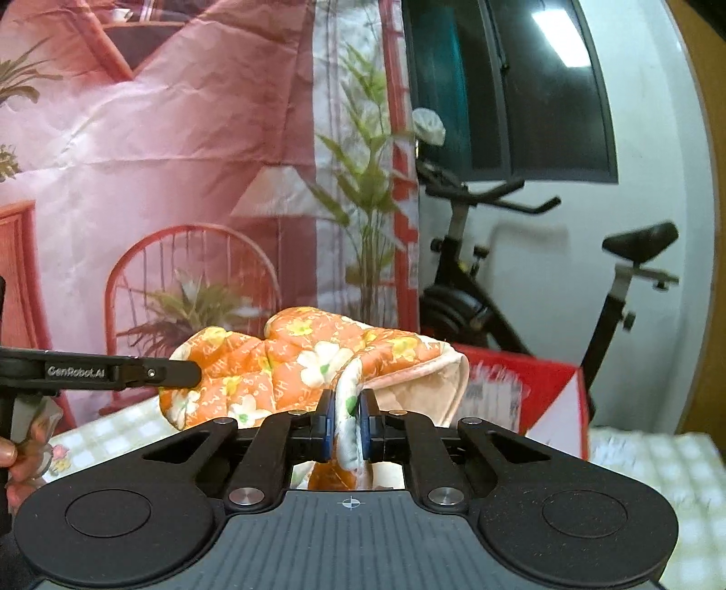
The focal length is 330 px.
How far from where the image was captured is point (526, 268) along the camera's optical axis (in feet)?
3.827

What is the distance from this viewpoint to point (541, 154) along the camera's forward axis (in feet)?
3.687

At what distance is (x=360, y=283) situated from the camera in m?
0.959

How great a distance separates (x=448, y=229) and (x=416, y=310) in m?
0.326

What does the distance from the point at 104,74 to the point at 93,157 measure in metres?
0.193

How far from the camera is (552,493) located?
0.166 ft

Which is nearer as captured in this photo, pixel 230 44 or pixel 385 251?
pixel 230 44

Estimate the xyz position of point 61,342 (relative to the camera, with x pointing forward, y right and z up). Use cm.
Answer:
(48.6, -55.7, -5.0)

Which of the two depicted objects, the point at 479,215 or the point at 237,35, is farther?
the point at 479,215

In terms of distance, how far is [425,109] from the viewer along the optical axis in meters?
1.399

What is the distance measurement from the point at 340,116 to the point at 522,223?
0.792 meters

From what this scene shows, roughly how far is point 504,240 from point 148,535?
4.560 feet

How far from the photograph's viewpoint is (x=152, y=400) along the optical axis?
529 millimetres

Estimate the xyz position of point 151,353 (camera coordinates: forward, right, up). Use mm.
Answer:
(620, -407, -75)

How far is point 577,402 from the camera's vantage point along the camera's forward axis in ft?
0.907

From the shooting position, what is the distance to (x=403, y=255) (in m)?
1.043

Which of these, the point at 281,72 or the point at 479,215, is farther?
the point at 479,215

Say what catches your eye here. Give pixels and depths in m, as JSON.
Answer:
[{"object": "exercise bike", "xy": [484, 304], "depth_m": 1.059}]
